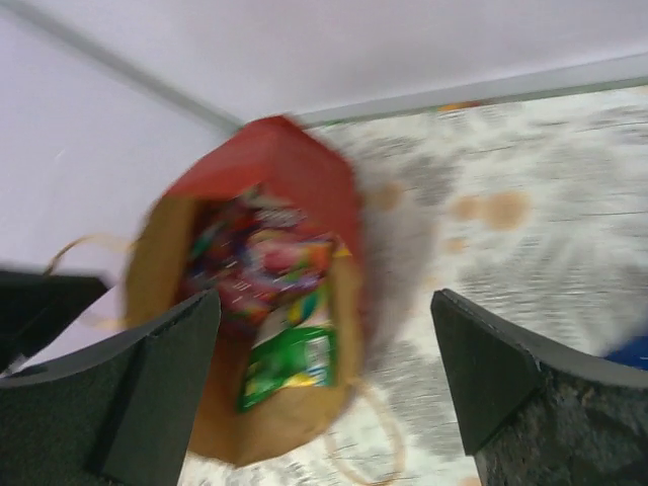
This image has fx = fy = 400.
From the camera, how far is the point at x=477, y=399?
about 0.104 meters
From the camera, how far is the point at x=92, y=286?
about 0.339 meters
From the camera, how far is the point at x=29, y=414?
about 0.055 meters
From the camera, how far is the point at x=139, y=78?
about 0.746 meters
From the camera, how far is the point at x=321, y=257?
about 0.489 meters
From the camera, how far is the point at x=564, y=241?
about 0.316 meters
Checking: how far is the point at x=308, y=60 from my camera right now?
about 0.515 meters
Please estimate how far the point at x=92, y=286 lies from the point at x=29, y=414.
about 0.326 meters
